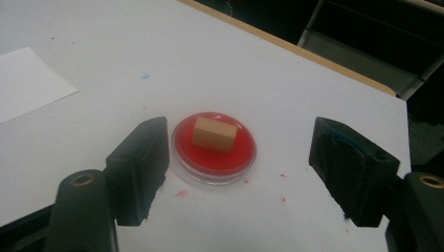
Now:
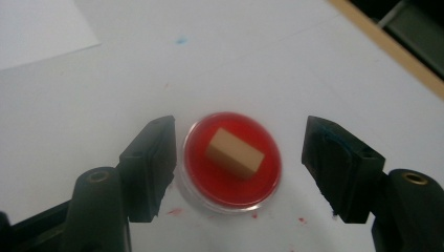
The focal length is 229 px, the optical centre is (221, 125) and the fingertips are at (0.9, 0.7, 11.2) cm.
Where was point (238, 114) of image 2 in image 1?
[209, 111]
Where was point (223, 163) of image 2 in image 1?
[208, 141]
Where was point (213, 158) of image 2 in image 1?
[199, 142]
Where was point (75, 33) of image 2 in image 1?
[56, 87]
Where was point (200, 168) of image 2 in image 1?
[192, 153]
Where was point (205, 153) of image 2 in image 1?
[193, 141]
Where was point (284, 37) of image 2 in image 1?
[224, 60]
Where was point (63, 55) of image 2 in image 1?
[49, 104]
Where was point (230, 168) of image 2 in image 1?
[215, 143]
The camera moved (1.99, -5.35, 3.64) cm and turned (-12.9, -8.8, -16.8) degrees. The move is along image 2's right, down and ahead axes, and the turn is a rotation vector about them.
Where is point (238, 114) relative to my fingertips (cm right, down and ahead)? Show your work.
In image 1: (209, 111)
Lens distortion: small
Corrected for the turn = (209, 111) rotated by (12.9, 8.8, 16.8) degrees = (257, 60)
Disparity in y = 60 - 114 = -54 px
Pixels from centre = 60 - 125 = -65 px
Depth = (focal length * move down - pixels from centre * move ahead) / disparity = (229 * (-5.35) - (-65) * 3.64) / (-54) = (-1225.15 - (-236.6)) / (-54) = -988.55 / (-54) = 18.3 cm
Right of the camera = (x - centre x) * depth / focal length = (238 - 221) * 18.3 / 229 = 1.4 cm
Down from the camera = (y - centre y) * depth / focal length = (114 - 125) * 18.3 / 229 = -0.9 cm
From the fingertips = (right, down, depth) - fingertips = (1.4, -0.9, 18.3) - (0.9, 0.7, 11.2) = (0.5, -1.6, 7.1) cm
Between the fingers? no
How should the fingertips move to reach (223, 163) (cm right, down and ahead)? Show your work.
In image 1: (208, 141)
Lens distortion: small
Corrected for the turn = (208, 141) rotated by (12.9, 8.8, 16.8) degrees = (246, 90)
Disparity in y = 90 - 163 = -73 px
Pixels from centre = 90 - 125 = -35 px
Depth = (focal length * move down - pixels from centre * move ahead) / disparity = (229 * (-5.35) - (-35) * 3.64) / (-73) = (-1225.15 - (-127.4)) / (-73) = -1097.75 / (-73) = 15.0 cm
Right of the camera = (x - centre x) * depth / focal length = (223 - 221) * 15.0 / 229 = 0.1 cm
Down from the camera = (y - centre y) * depth / focal length = (163 - 125) * 15.0 / 229 = 2.5 cm
From the fingertips = (right, down, depth) - fingertips = (0.1, 2.5, 15.0) - (0.9, 0.7, 11.2) = (-0.8, 1.8, 3.8) cm
Between the fingers? no
